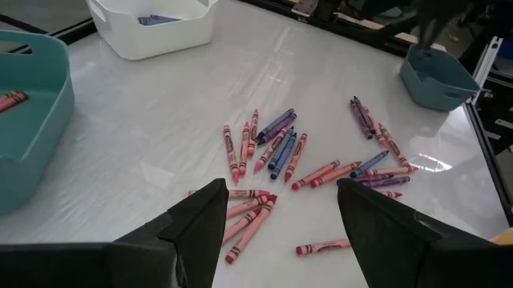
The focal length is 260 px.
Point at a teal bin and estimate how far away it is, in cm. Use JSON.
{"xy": [34, 73], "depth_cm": 33.9}
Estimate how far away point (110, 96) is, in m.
0.382
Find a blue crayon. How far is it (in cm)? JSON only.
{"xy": [380, 156], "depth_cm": 40.4}
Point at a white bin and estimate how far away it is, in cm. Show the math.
Pixel: (139, 41)
Opposite edges: (98, 30), (212, 30)
Apparent size = 212 - 98 = 114 px
Actual size ≈ 20.1 cm
Depth = focal length * actual size / apparent size = 260 * 20.1 / 114 = 45.8 cm
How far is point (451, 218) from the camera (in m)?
0.361
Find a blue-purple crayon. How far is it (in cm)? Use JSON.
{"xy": [287, 150], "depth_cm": 36.8}
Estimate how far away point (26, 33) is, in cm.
30.9
